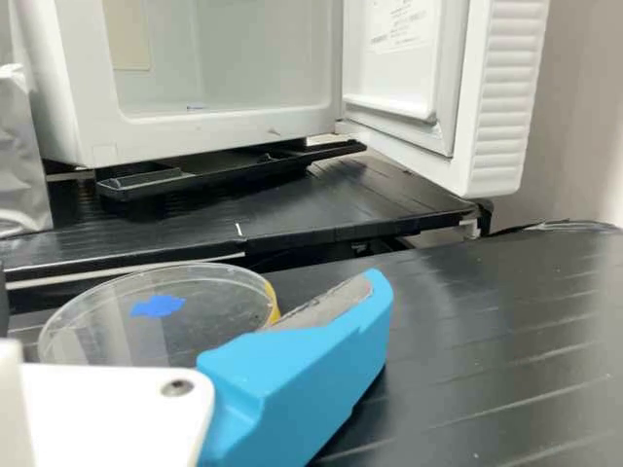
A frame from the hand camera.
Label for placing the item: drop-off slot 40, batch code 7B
Q1. Give an estimate of the distance between the surface at (554, 31) and the surface at (573, 449). (in centimeters) Reply in plain English.
A1. A string stretched from the surface at (554, 31) to the surface at (573, 449) would measure 33.2 centimetres.

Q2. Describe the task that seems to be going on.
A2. The gripper seems to be handling a clear round dish in front of an open white appliance, perhaps to put it inside.

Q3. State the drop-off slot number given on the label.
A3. Slot 40

Q4. Tell me if the surface at (528, 347) is farther away than the ribbed white door @ (508, 91). Write 1 for yes and 0 for no.
A4. 0

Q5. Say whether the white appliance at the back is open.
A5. Yes, the white appliance is open.

Q6. What distance is there between the ribbed white door @ (508, 91) and the surface at (532, 258) (centimeters)? Reply in plain English.
A6. The surface at (532, 258) lies at a distance from the ribbed white door @ (508, 91) of about 9.2 centimetres.

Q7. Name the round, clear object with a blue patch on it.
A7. A clear round dish or lid

